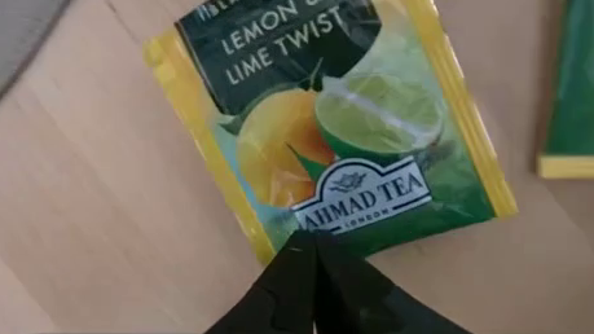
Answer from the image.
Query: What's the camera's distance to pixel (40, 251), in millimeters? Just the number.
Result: 124
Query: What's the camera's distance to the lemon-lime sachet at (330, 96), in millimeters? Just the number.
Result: 96
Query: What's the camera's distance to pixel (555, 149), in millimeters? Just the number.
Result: 98
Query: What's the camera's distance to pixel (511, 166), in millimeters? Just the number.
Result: 102
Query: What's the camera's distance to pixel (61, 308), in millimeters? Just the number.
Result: 126
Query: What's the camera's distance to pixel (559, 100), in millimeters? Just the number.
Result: 95
